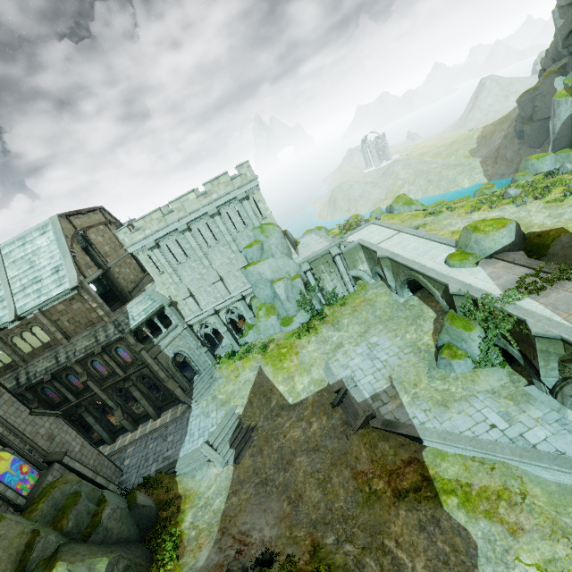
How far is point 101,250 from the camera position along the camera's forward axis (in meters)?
30.5

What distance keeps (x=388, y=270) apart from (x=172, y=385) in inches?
918

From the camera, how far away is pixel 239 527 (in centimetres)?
1700

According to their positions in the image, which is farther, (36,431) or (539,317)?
(36,431)

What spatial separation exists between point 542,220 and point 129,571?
41.4m

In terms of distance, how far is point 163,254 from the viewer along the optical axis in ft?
90.7

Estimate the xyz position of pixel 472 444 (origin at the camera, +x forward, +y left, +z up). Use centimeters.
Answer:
(1461, -952, -810)

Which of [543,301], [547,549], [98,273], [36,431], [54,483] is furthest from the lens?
[98,273]

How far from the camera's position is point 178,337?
2948 cm

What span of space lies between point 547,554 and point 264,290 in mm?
24065

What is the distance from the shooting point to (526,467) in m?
13.5

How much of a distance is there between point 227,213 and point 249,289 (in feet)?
28.0

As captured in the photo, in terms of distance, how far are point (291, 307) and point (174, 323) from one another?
12.2 meters

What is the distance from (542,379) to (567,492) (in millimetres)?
4690

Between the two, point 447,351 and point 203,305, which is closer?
point 447,351

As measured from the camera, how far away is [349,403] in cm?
2041

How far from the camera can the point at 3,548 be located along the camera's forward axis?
1396cm

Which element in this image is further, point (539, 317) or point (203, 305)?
point (203, 305)

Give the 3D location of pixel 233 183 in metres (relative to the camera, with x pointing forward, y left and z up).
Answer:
(26.67, 4.88, 9.54)

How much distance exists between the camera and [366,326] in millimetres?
26281

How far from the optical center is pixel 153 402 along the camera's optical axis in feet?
93.2

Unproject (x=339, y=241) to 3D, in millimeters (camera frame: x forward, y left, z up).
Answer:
(29812, -5543, 4612)

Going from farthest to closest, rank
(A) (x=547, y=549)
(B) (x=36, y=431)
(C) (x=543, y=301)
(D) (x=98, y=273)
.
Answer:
(D) (x=98, y=273), (B) (x=36, y=431), (C) (x=543, y=301), (A) (x=547, y=549)
